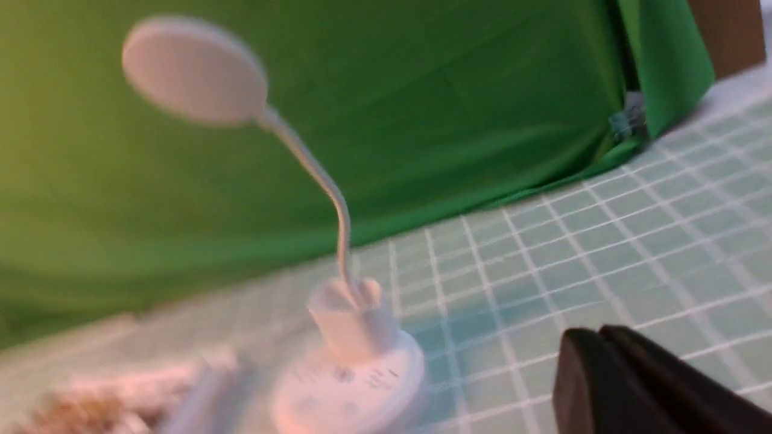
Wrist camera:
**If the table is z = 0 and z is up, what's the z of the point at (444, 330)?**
It's 0 mm up.

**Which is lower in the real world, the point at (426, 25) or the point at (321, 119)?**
The point at (321, 119) is lower.

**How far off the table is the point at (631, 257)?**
It's 0 mm up.

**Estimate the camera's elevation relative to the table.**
It's 341 mm up.

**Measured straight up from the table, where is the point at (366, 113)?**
It's 148 mm up.

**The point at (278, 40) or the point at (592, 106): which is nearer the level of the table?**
It's the point at (592, 106).

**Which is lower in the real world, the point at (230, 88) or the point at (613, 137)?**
It's the point at (613, 137).

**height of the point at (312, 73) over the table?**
It's 209 mm up.

